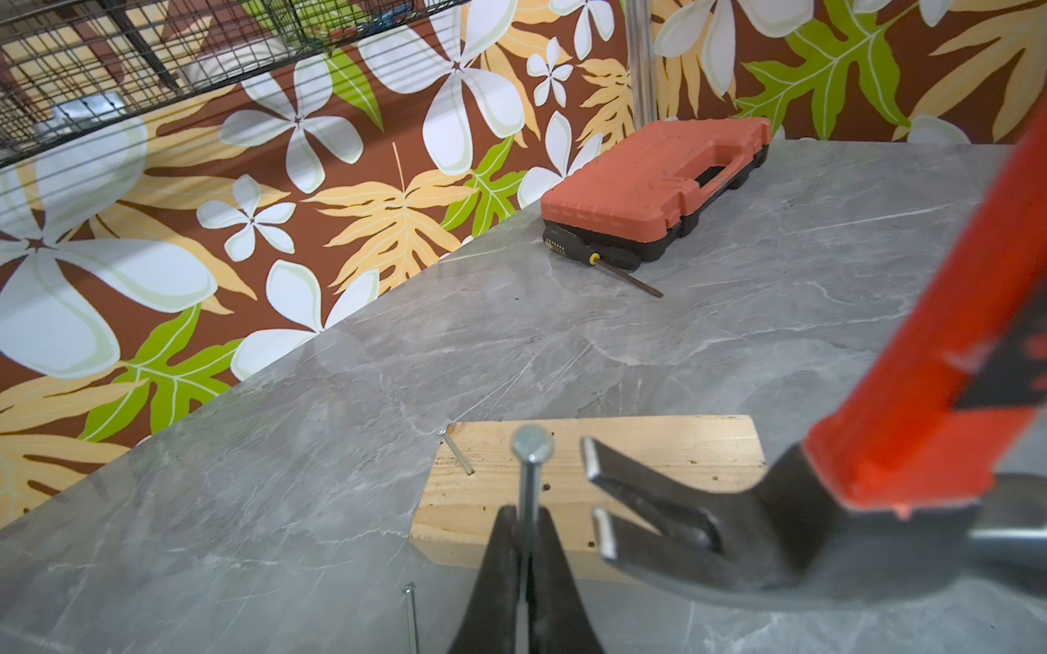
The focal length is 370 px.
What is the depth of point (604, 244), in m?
0.447
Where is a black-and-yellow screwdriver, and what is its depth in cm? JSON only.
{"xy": [565, 243], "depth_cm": 46.4}
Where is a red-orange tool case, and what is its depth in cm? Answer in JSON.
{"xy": [630, 203], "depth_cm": 41.6}
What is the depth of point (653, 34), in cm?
69.3
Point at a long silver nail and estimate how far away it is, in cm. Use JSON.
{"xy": [467, 473], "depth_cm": 24.0}
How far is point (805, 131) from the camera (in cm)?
58.5
